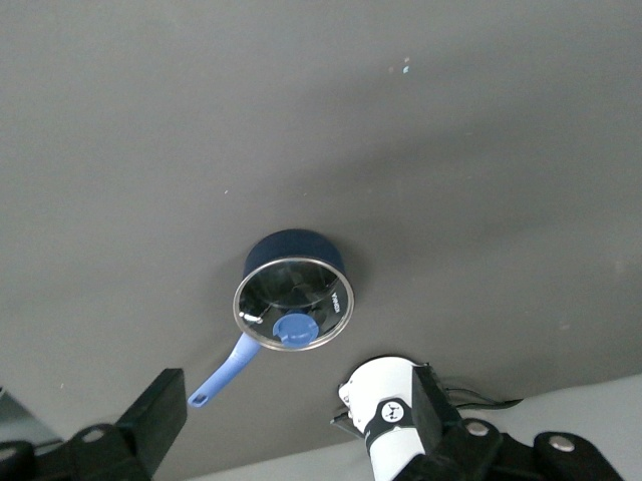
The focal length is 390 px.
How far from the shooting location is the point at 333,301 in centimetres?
56.9

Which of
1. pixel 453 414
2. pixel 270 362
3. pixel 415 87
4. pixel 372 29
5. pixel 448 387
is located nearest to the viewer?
pixel 453 414

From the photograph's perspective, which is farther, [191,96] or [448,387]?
[448,387]

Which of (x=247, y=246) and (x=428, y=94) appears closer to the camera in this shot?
(x=428, y=94)

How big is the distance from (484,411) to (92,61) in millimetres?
958

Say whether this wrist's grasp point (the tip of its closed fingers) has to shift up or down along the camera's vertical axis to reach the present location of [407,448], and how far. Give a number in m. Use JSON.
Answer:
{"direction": "down", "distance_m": 0.260}

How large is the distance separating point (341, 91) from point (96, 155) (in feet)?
1.083

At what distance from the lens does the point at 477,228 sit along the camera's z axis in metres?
0.620

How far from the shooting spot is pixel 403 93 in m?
0.499

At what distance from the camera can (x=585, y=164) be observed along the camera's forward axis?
576 mm

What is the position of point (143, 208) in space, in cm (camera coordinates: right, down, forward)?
(-25.7, -5.1, 55.2)

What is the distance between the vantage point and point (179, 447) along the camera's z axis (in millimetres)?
857

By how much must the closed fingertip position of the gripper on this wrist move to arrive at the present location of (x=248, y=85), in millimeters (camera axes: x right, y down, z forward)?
(-83, -259, 313)

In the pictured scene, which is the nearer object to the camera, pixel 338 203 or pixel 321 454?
pixel 338 203

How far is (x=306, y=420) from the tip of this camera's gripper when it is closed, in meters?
0.752

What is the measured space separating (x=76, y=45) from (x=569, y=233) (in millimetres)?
748

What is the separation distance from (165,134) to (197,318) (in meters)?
0.316

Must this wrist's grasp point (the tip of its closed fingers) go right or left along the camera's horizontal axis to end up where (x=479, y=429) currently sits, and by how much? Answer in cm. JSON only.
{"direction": "right", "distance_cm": 5.2}

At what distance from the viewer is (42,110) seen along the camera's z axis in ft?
1.547

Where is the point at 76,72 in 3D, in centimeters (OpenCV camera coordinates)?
(-29.1, -20.3, 45.3)

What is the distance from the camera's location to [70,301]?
2.047ft

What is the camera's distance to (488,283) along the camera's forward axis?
68.2 centimetres

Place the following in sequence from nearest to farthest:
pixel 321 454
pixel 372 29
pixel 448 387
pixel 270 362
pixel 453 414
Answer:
pixel 453 414 < pixel 372 29 < pixel 270 362 < pixel 448 387 < pixel 321 454

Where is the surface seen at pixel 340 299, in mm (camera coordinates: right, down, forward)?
(24, 79, 566)

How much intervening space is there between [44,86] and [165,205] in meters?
0.194

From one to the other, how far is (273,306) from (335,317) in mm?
95

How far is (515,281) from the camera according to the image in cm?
68.5
